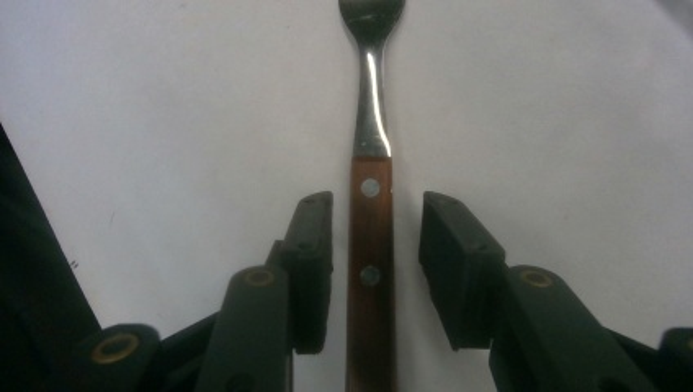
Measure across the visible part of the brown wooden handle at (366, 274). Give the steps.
Actual size ≈ 1.1 cm
Endpoints: (348, 274), (393, 274)
Apparent size = 393 − 348 = 45 px
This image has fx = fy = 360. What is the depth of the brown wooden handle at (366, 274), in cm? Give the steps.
Distance = focal length × actual size ÷ apparent size = 360 × 1.1 ÷ 45 = 8.8 cm
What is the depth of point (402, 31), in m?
0.125
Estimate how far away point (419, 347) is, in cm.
11.4
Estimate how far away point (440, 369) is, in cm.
11.2
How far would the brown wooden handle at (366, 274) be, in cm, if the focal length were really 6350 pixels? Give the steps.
Distance = focal length × actual size ÷ apparent size = 6350 × 1.1 ÷ 45 = 155.2 cm
